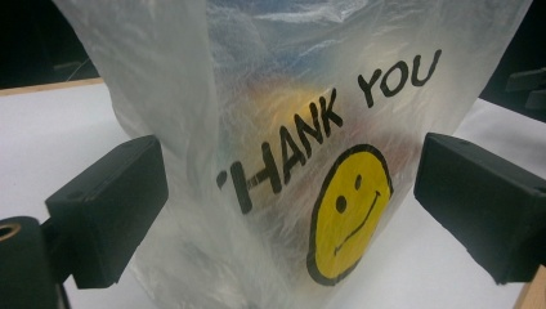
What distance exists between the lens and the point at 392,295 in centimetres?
21.9

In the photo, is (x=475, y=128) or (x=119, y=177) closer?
(x=119, y=177)

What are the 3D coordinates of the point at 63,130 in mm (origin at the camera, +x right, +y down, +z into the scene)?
(-238, -27, 316)

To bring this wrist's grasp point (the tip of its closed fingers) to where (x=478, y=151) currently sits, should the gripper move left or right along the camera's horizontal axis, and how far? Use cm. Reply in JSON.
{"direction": "right", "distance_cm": 5.4}

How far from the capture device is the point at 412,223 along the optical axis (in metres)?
0.290

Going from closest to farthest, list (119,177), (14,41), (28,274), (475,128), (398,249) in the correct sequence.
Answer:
(28,274) < (119,177) < (398,249) < (475,128) < (14,41)

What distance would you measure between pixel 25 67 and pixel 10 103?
1.339 metres

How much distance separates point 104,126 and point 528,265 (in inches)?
15.02

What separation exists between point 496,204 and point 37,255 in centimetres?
9.9

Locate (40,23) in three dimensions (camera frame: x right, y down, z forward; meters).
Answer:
(-1.016, -0.573, 1.214)

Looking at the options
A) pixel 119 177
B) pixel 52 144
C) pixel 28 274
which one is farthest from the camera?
pixel 52 144

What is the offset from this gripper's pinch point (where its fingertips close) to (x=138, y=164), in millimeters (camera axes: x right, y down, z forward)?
(-43, 7, -29)

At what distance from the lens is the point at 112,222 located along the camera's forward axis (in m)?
0.066

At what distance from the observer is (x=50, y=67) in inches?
51.66

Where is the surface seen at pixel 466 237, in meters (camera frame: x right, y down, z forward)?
(0.054, 0.023, 0.077)

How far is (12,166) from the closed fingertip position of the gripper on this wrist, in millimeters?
291

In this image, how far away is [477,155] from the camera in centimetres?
7.7

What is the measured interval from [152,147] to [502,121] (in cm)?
61.2

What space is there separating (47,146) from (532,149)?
2.169 feet

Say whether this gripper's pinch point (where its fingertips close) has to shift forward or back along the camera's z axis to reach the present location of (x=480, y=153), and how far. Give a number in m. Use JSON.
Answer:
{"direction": "back", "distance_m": 0.030}

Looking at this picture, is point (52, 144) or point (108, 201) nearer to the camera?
point (108, 201)

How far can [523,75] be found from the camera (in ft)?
1.338

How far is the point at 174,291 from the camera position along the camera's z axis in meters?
0.185

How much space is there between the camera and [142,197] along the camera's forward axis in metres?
0.080

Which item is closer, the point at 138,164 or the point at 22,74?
the point at 138,164

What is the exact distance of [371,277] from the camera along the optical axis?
0.753 feet

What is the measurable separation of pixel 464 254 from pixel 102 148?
385 millimetres
